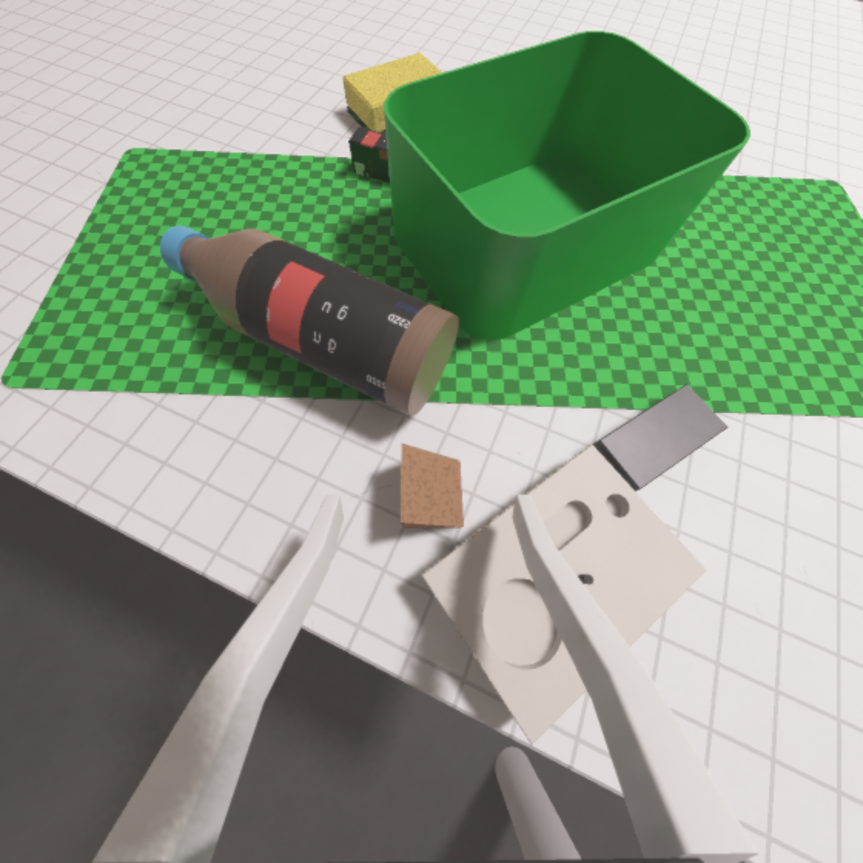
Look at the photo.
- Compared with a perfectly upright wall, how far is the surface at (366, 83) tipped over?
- 89 degrees
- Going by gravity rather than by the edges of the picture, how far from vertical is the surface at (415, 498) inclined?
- 45 degrees
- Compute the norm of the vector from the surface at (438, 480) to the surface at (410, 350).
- 7.4 cm
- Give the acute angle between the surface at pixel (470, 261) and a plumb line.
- 0 degrees
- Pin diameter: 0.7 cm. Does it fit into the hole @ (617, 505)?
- Yes
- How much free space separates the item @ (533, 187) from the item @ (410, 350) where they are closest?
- 2.3 cm
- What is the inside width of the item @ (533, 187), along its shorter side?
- 14.2 cm
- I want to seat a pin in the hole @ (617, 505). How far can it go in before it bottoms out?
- 0.8 cm
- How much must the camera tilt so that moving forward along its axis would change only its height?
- 21 degrees
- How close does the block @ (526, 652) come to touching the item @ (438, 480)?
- 0.6 cm
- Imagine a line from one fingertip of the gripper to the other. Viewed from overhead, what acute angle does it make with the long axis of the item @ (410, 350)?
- 28 degrees
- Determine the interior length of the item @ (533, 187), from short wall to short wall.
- 19.0 cm
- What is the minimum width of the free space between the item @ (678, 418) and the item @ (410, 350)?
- 10.5 cm
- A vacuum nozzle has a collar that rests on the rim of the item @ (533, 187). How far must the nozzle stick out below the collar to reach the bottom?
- 8.2 cm
